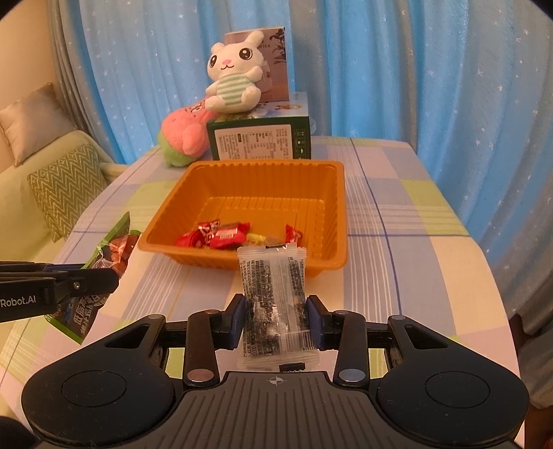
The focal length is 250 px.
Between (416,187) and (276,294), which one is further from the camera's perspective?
(416,187)

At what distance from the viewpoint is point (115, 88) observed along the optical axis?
93.9 centimetres

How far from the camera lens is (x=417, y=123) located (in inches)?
22.44

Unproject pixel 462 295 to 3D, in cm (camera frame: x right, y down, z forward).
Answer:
(25.3, 7.7, 27.9)

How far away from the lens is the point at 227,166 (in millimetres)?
437

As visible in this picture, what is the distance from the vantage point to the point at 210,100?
44.3 centimetres

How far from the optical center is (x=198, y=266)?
1.195ft

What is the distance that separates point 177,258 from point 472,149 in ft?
2.647

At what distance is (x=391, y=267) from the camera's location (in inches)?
13.04

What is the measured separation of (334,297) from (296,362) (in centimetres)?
19.6

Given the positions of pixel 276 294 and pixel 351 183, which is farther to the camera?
pixel 351 183

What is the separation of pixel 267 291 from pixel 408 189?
0.436 metres

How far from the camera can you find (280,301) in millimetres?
137

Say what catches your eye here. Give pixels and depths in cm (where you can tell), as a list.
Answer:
- orange tray (331, 220)
- table (415, 242): 35.9 cm
- sweets (214, 236): 35.3 cm
- green box (259, 140): 47.7 cm
- clear packet (274, 304)
- pink plush (183, 134): 53.6 cm

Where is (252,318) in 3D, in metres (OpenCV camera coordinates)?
(-0.012, 0.042, 0.132)

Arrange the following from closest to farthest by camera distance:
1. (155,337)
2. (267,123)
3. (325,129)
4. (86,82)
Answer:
(155,337) → (267,123) → (325,129) → (86,82)

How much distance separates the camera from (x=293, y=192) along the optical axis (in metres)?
0.441

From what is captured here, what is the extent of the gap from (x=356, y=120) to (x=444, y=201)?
1.427 feet
